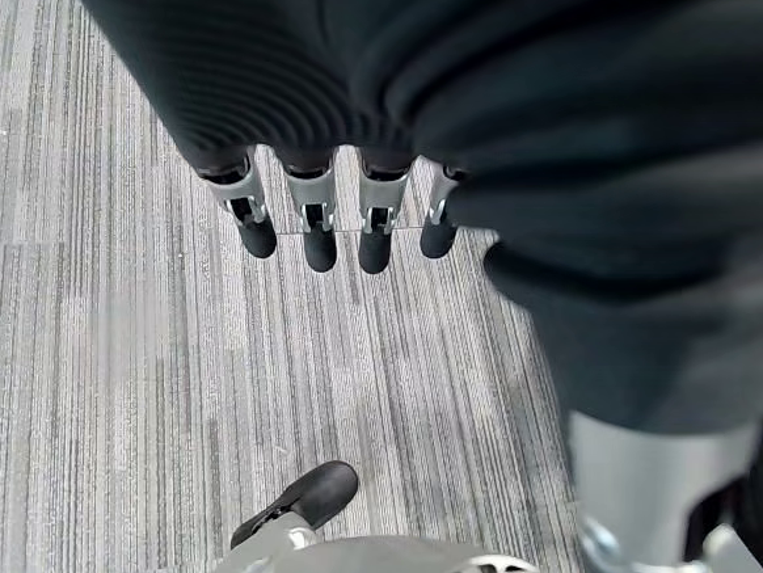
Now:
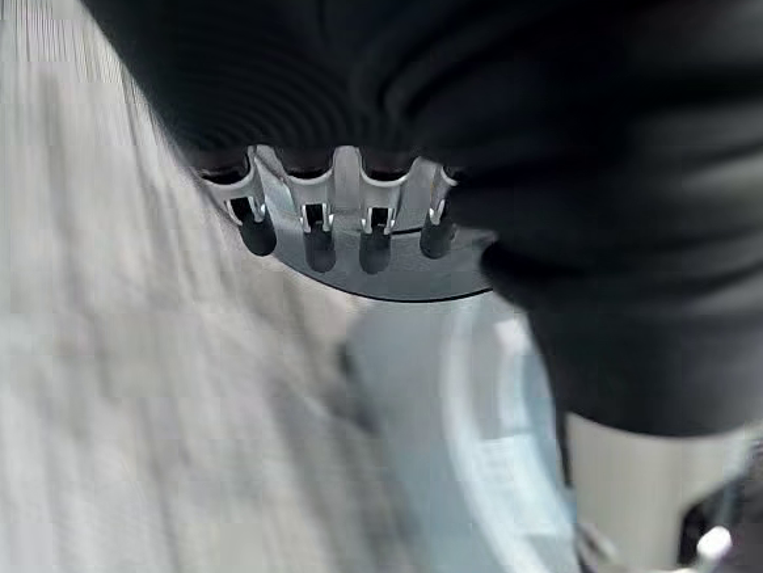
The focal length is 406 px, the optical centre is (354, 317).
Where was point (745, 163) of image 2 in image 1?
on the gripper
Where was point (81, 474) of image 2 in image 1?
[348, 327]
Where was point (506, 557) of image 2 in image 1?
hidden
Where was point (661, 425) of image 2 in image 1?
on the gripper
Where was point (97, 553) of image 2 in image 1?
[359, 382]
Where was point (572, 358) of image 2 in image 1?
on the gripper
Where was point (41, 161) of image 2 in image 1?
hidden
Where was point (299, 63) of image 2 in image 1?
on the gripper
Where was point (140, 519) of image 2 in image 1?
[386, 367]
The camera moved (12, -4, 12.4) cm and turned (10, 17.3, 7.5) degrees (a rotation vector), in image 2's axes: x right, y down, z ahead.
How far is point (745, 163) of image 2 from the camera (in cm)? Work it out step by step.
Same point in image 1: it moves with the camera, so can't triangulate
Depth by eye ~ 4.6 cm
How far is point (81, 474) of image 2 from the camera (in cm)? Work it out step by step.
Same point in image 1: (348, 327)
Lens distortion: small
Corrected for the turn = (348, 327) rotated by (-10, -17.3, -7.5) degrees = (226, 411)
Shift in x = 226 - 81 = 145 px
Pixels from centre = 226 - 354 = -128 px
Depth = (focal length * move right - pixels from centre * move ahead) / shift = (406 * 12 - (-128) * 12.4) / 145 = (4872 - (-1587.2)) / 145 = 6459.2 / 145 = 44.5 cm
